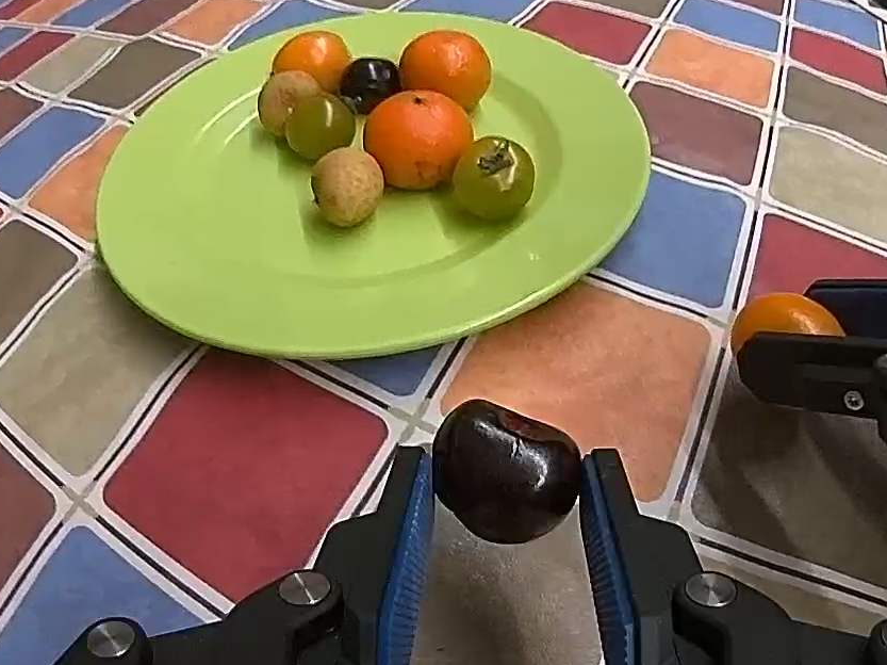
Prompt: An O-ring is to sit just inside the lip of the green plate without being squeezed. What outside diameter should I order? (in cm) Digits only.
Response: 19.4

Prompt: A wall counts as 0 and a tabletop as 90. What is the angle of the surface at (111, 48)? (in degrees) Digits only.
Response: 90

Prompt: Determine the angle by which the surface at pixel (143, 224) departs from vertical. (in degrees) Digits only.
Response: 74

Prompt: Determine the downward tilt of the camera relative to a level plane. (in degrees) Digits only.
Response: 51

